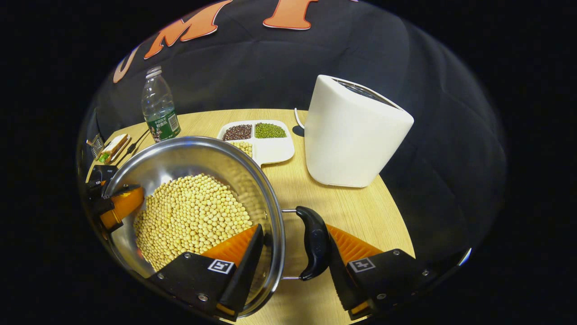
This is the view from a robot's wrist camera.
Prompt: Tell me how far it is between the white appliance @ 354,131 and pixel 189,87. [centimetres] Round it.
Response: It's about 60 centimetres.

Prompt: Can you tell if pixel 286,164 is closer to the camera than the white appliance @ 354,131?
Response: No

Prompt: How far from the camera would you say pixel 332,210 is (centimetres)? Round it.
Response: 21 centimetres, roughly.

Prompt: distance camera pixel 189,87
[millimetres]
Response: Approximately 382 millimetres.

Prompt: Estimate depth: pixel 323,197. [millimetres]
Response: The camera is 228 millimetres from pixel 323,197.

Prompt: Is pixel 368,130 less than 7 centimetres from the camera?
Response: No

